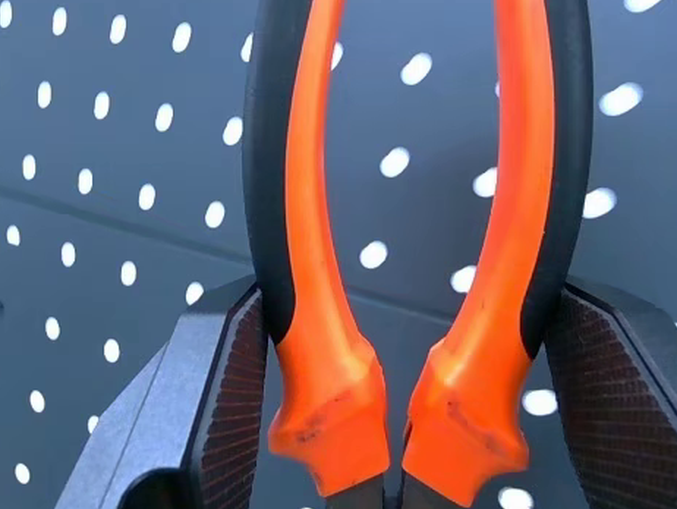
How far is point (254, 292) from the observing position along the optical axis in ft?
0.29

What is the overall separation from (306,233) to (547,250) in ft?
0.11

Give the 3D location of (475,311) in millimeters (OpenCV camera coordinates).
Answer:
(20, 8, 84)

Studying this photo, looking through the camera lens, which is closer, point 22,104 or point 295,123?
point 295,123

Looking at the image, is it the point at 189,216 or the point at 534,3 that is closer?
the point at 534,3

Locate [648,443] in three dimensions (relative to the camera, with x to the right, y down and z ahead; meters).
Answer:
(0.035, 0.022, 0.066)

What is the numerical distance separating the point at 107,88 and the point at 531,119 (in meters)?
0.14

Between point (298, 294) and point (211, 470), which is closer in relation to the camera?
point (211, 470)

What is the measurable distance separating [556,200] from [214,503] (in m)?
0.06

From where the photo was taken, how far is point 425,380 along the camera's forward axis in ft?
0.29

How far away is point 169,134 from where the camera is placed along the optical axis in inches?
6.76

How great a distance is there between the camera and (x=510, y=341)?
0.272ft

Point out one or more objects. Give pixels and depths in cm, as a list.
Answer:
- pliers (504, 238): 8.2 cm
- pegboard (57, 106): 18.4 cm

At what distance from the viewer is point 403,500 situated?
9.1cm

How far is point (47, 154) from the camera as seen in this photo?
7.30 inches

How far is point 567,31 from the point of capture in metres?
0.08

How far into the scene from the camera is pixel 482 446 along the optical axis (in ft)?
0.28

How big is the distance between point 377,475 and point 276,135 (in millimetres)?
53
